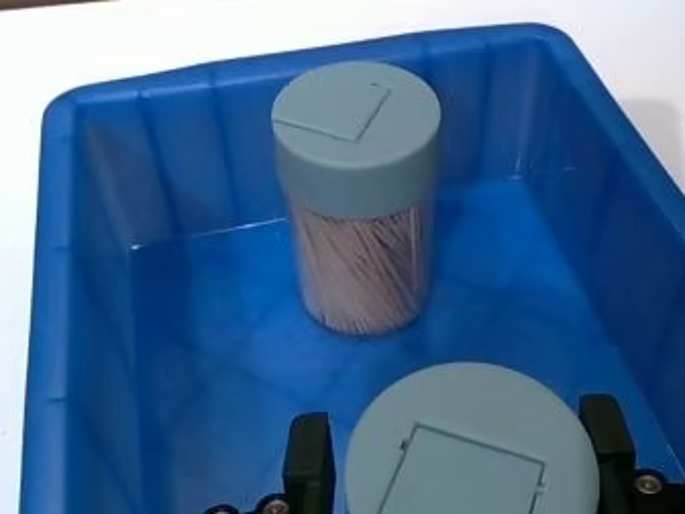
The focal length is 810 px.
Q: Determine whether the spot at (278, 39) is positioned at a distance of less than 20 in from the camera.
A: yep
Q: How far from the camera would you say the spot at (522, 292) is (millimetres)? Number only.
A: 282
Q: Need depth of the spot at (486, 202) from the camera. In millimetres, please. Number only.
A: 311
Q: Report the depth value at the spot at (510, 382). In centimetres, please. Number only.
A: 17.2
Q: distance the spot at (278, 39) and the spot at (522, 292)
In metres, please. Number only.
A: 0.198
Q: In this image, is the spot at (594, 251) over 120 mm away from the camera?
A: yep
